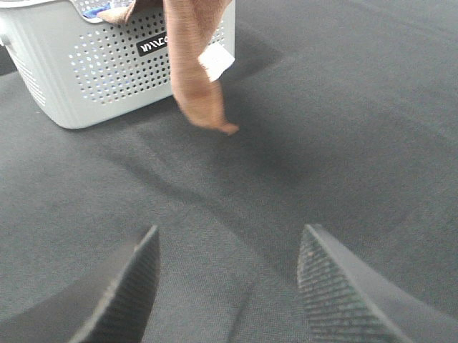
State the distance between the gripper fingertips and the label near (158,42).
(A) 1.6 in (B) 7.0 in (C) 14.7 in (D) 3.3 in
C
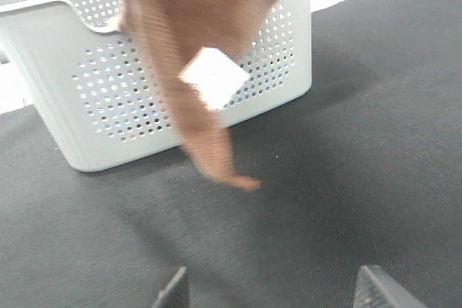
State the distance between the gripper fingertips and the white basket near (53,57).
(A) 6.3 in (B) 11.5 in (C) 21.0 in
B
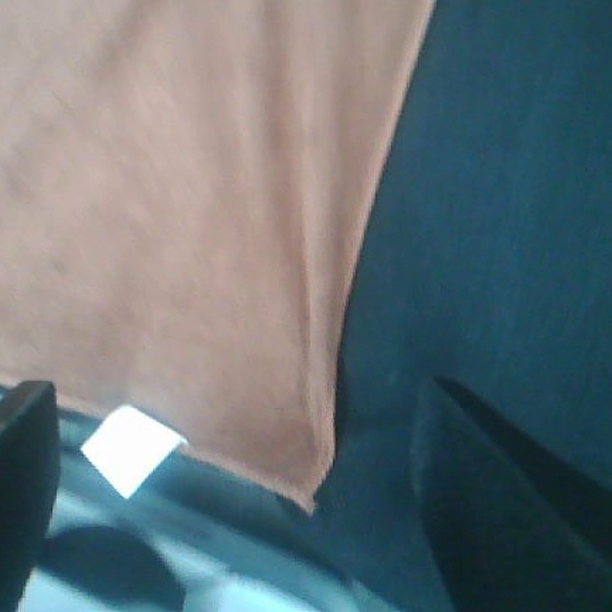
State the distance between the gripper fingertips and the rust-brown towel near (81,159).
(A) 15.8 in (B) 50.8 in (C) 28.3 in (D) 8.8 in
D
